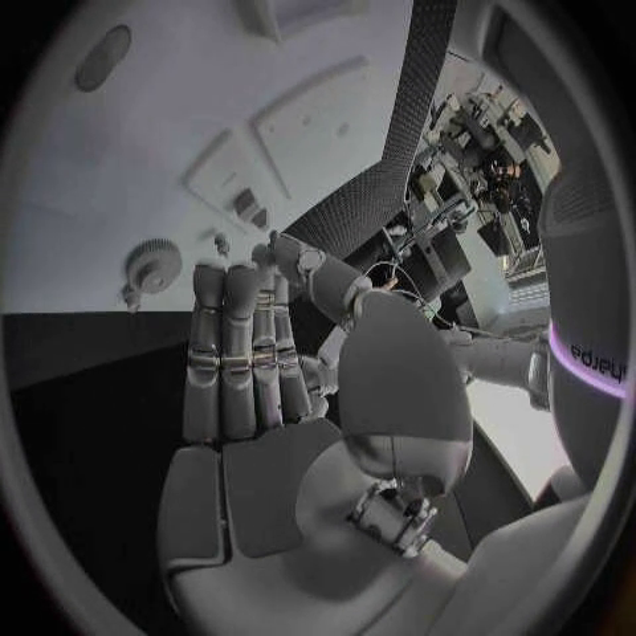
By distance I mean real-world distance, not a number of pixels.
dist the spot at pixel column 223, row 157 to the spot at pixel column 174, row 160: 4 cm.
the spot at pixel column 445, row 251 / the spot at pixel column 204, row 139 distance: 142 cm.
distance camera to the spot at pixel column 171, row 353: 32 cm.
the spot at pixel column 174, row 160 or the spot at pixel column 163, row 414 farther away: The spot at pixel column 163, row 414.
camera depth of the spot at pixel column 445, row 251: 103 cm.
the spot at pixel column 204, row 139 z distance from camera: 9 cm.
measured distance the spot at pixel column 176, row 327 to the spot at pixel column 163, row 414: 14 cm.
